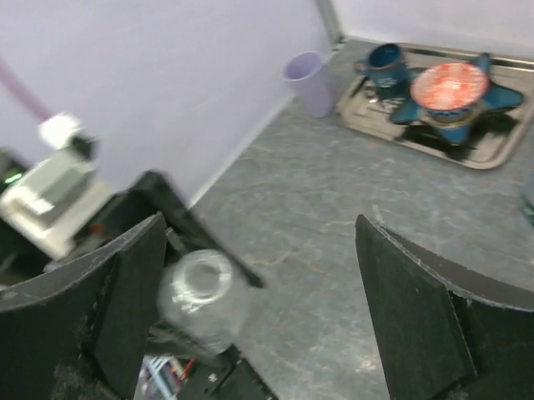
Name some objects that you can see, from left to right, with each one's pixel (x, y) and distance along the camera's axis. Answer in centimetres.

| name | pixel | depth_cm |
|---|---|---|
| clear plastic bottle | [203, 294] | 22.5 |
| purple cup | [306, 73] | 79.7 |
| blue mug | [386, 67] | 74.9 |
| blue star-shaped object | [497, 98] | 63.0 |

